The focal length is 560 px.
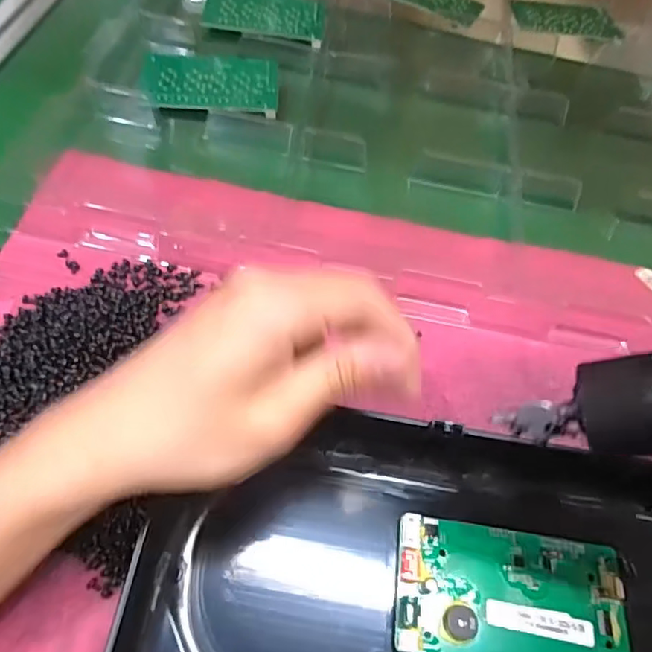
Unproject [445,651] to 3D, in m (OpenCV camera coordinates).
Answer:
(0.053, 0.144, 0.250)

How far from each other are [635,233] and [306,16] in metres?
0.332

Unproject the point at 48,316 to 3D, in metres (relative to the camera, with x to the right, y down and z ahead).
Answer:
(-0.156, -0.005, 0.308)

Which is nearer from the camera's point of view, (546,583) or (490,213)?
(546,583)

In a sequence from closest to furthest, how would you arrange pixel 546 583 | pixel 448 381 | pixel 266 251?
pixel 546 583
pixel 448 381
pixel 266 251

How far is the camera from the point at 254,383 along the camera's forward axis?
0.613ft

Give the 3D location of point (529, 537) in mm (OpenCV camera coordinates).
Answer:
(100, 104, 280)

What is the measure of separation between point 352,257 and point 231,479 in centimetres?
21.1

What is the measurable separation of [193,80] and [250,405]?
1.093 feet

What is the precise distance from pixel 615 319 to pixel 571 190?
11.1 cm

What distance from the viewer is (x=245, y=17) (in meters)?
0.483

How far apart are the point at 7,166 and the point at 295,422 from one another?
0.303 m

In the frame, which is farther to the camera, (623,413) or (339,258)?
(339,258)

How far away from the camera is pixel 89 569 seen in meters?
0.253

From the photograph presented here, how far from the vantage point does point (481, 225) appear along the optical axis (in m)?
0.436

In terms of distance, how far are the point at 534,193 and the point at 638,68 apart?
6.020 feet

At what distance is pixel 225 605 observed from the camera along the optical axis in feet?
0.833

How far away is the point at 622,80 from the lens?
532 millimetres

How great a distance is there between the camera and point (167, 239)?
35.4 centimetres

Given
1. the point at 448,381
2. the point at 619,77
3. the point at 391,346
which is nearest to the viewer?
the point at 391,346

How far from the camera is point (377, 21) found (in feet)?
1.711

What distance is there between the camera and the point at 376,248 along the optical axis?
0.376 m

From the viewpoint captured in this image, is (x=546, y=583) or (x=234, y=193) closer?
(x=546, y=583)
